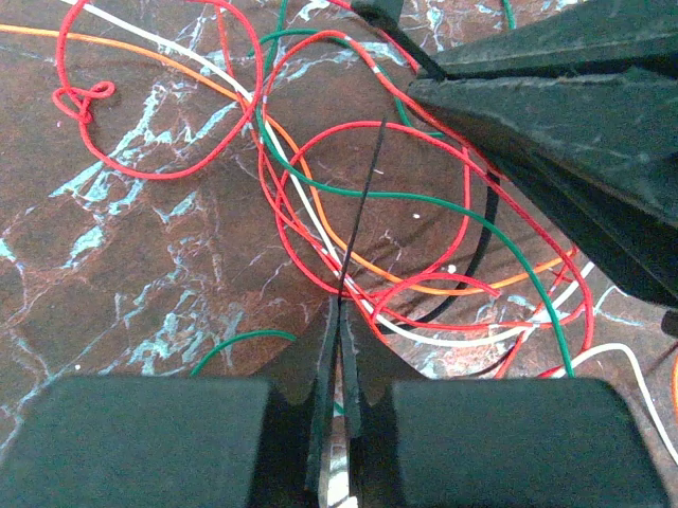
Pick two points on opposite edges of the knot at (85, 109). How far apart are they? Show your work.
Real size ≈ 1.3 cm
Opposite edges: (83, 89), (87, 123)
Size in the image = √((87 − 83)² + (123 − 89)²) = 34 px
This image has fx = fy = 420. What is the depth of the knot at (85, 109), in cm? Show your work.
Depth = focal length × real size ÷ size in the image = 420 × 1.3 ÷ 34 = 16.1 cm
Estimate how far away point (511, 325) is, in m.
0.161
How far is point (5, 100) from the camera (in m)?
0.145
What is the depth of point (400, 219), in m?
0.159
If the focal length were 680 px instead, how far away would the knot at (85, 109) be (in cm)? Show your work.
Depth = focal length × real size ÷ size in the image = 680 × 1.3 ÷ 34 = 26.0 cm
